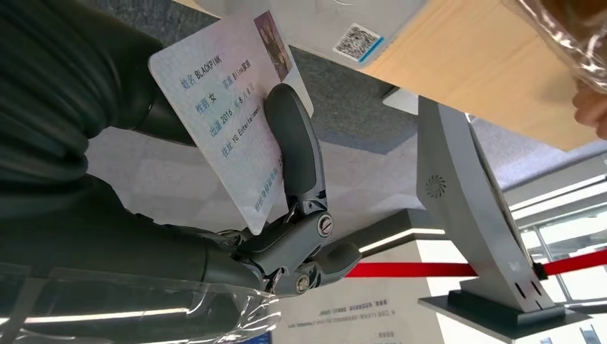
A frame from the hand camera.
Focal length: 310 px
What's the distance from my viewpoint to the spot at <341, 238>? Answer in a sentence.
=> The depth is 396 centimetres.
